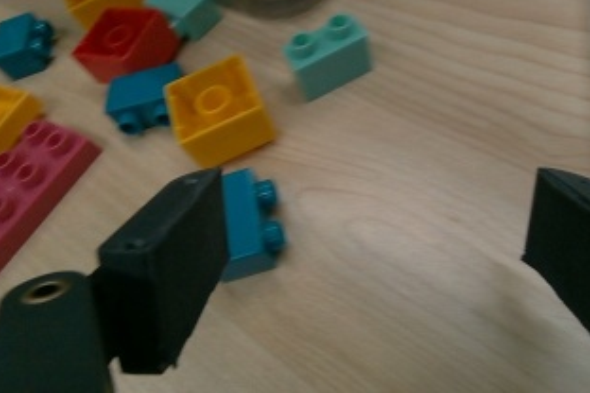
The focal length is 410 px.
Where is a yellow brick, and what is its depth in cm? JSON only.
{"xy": [222, 125], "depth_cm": 14.2}
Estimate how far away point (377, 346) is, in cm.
11.7
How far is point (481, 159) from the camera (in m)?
0.141
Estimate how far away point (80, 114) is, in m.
0.192
